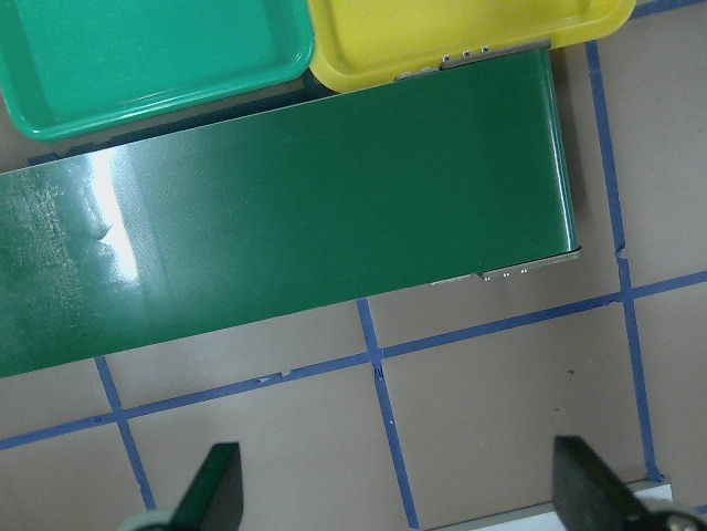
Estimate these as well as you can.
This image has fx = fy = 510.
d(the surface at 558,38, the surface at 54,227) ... 408mm
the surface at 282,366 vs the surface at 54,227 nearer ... the surface at 54,227
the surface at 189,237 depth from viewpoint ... 381mm
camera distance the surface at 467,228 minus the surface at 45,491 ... -114mm
